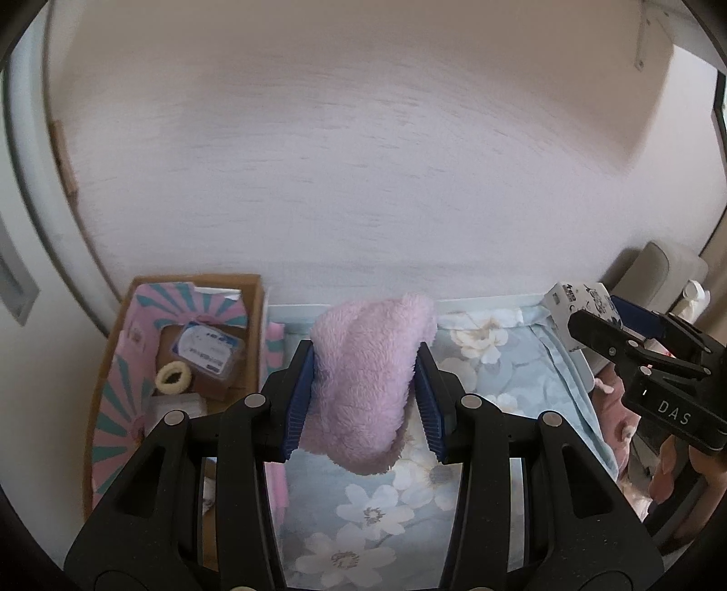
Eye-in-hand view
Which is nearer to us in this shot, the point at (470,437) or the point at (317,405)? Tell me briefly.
Closer: the point at (470,437)
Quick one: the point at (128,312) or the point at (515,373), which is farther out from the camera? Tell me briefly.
The point at (515,373) is further away.
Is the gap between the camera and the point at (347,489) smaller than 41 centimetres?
yes
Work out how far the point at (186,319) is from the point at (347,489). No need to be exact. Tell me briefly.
~29 centimetres
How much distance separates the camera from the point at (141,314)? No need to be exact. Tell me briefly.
I'd estimate 28 centimetres.
